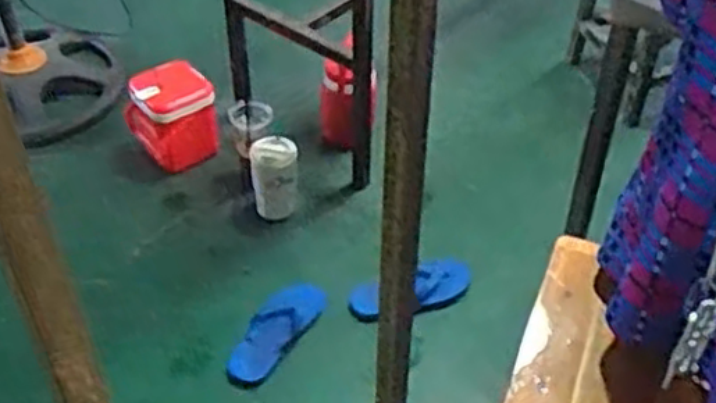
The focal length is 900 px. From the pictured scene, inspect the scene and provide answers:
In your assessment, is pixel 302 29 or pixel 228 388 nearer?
pixel 228 388

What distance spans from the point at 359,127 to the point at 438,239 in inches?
15.71

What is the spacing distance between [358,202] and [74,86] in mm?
784

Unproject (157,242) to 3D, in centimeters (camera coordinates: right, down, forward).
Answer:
(-41.7, 8.5, 187.3)

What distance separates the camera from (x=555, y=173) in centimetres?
224.2

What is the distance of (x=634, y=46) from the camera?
1.252 metres

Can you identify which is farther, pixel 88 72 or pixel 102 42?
pixel 102 42

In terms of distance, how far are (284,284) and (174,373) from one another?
265 mm

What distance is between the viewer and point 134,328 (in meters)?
1.712

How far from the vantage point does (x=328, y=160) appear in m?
1.943

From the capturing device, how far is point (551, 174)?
2244mm

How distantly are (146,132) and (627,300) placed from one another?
4.197 feet

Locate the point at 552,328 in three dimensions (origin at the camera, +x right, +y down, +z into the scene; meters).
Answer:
(0.203, 0.132, 0.941)

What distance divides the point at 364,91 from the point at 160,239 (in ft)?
1.745

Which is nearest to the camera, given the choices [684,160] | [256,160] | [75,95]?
[684,160]

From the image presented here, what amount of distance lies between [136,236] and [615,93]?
103.0cm

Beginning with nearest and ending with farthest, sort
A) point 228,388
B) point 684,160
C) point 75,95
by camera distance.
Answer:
point 684,160 < point 228,388 < point 75,95

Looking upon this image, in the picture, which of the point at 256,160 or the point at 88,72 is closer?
the point at 256,160

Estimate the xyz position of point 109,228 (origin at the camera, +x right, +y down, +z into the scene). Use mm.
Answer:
(-518, 56, 1871)

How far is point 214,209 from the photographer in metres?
1.935

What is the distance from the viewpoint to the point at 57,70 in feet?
7.049

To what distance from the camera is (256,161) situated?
1.791 meters

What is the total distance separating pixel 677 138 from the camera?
75.7cm
